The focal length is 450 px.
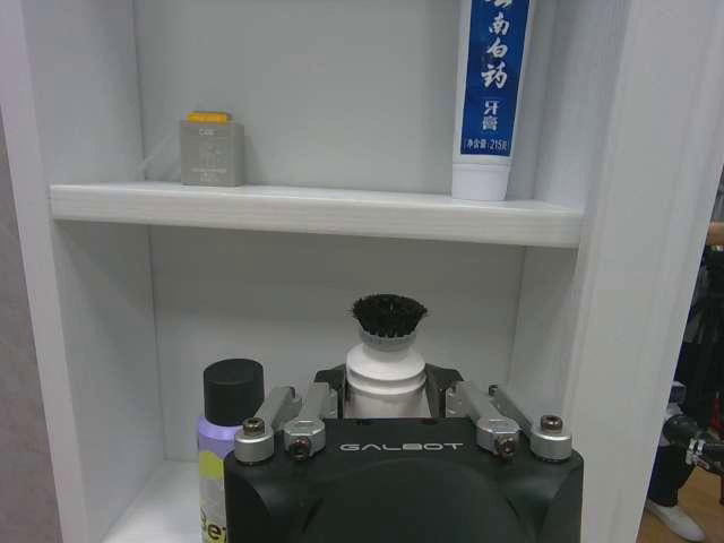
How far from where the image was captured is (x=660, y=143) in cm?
17.7

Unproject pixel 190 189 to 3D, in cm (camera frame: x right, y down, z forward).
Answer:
(-9.0, -4.6, 23.1)

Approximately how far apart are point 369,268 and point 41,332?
7.68 inches

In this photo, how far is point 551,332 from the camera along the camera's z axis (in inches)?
9.58

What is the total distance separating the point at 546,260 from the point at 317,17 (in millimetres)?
204

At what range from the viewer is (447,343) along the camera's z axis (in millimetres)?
323

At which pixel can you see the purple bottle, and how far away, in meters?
(227, 424), 0.245 meters

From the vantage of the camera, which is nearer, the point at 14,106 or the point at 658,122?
the point at 658,122

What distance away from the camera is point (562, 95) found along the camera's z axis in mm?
242

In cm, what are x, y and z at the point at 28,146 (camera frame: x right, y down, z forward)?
(-16.0, -6.3, 21.0)

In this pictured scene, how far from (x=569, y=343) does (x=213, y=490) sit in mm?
208

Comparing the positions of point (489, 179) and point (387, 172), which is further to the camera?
point (387, 172)

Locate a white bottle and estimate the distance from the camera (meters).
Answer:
(385, 379), 0.196 meters

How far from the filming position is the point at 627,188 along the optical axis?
182 mm

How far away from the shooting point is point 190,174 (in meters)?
0.264

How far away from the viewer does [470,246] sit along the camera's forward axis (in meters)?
0.305

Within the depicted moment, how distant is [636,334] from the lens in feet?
0.641

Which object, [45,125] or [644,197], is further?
[45,125]

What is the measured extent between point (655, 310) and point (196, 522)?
30.4 cm
